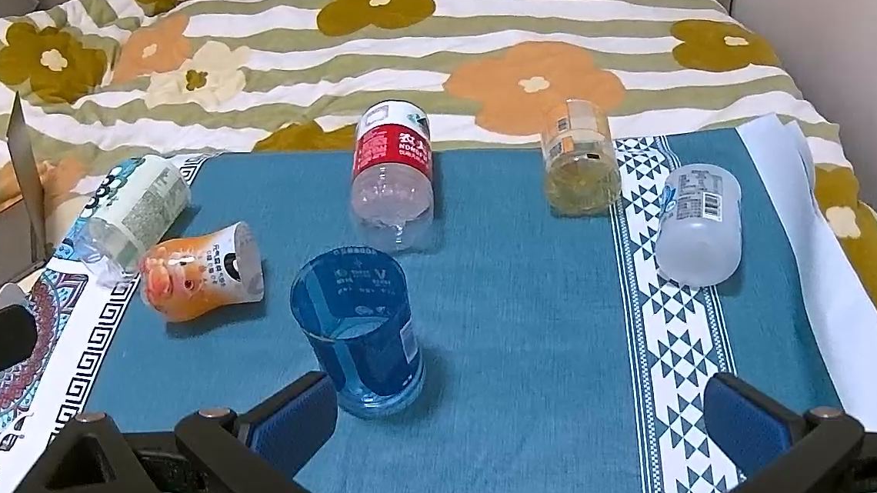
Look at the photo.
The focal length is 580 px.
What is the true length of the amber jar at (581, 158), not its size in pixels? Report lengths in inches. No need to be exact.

4 inches

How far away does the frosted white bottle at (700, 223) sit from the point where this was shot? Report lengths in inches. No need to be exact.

14 inches

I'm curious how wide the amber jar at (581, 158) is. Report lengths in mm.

53 millimeters

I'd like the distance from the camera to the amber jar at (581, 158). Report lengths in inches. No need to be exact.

16 inches

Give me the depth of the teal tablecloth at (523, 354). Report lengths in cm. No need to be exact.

36 centimeters

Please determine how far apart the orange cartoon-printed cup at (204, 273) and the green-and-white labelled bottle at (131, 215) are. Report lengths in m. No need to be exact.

0.11 meters

